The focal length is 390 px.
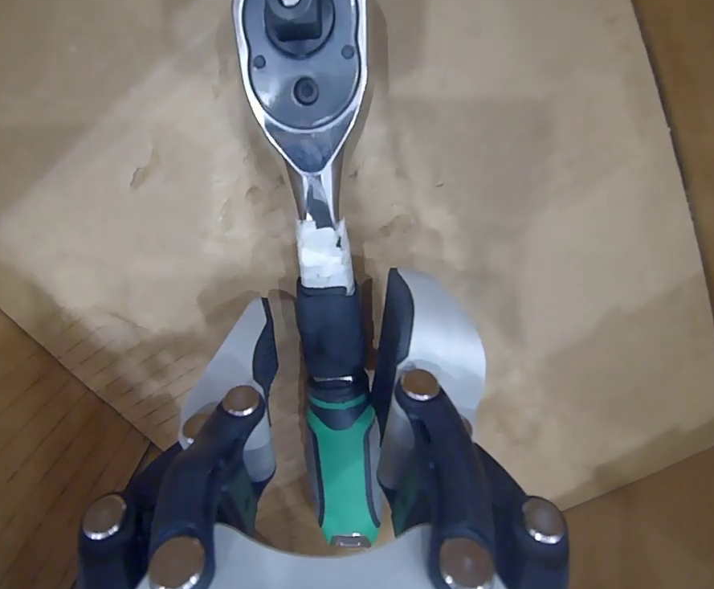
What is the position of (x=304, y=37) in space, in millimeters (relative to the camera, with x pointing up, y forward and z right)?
(59, 87, -12)

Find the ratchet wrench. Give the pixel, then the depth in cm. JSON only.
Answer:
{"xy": [303, 45], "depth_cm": 8.8}

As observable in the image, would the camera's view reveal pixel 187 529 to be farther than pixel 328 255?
No

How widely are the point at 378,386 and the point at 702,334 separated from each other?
0.13 metres

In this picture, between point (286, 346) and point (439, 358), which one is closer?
point (439, 358)

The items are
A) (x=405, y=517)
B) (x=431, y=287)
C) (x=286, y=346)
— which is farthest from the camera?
(x=286, y=346)

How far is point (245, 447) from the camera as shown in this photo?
3.16 inches

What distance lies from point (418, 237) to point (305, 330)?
49 millimetres

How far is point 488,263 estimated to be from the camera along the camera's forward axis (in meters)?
0.14

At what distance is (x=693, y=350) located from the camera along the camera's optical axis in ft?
0.50

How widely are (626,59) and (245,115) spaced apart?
0.370 ft

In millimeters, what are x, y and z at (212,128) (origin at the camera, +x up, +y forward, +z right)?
(48, 112, -43)

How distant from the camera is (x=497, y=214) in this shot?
0.13 metres

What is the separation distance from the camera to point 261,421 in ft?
0.28

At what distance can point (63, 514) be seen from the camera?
122 mm

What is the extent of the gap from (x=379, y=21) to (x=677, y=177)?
10.7 cm

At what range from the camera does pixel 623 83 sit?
111mm

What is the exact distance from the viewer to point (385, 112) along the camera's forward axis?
11.3 cm
